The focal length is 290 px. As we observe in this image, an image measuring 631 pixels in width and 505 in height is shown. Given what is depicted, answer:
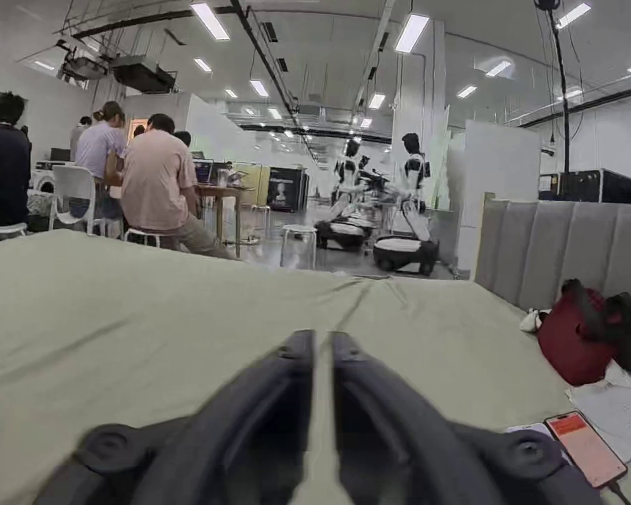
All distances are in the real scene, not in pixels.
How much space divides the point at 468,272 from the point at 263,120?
7.050m

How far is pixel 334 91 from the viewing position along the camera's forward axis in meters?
7.208

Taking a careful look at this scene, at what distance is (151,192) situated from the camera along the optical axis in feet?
4.567

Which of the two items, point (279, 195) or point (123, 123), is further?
point (279, 195)

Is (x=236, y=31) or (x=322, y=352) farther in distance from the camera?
(x=236, y=31)

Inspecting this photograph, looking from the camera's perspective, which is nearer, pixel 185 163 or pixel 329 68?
pixel 185 163

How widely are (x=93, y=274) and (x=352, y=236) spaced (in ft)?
10.904

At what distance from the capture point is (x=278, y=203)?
7.185 metres

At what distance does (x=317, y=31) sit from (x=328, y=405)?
7.326 m

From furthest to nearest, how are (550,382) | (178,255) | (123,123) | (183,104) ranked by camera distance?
(183,104) > (123,123) > (178,255) > (550,382)

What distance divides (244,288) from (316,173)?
6.700 meters

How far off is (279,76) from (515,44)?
252.87 inches

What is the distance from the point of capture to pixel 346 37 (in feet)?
17.884

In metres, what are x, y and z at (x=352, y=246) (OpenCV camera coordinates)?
(0.495, -0.081, 3.851)

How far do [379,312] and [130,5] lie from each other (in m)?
7.880

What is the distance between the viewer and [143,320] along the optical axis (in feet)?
1.737

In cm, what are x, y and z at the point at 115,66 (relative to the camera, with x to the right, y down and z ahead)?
(-476.8, -406.7, 461.7)

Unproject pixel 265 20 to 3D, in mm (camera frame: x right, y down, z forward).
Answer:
(-1241, -5319, 5093)

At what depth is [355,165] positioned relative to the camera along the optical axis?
12.006 ft

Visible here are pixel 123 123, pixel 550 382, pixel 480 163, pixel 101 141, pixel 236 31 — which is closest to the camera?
pixel 550 382

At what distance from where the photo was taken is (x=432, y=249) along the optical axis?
111.87 inches

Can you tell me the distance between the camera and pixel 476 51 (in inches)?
196.98

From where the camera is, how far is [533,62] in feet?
15.716
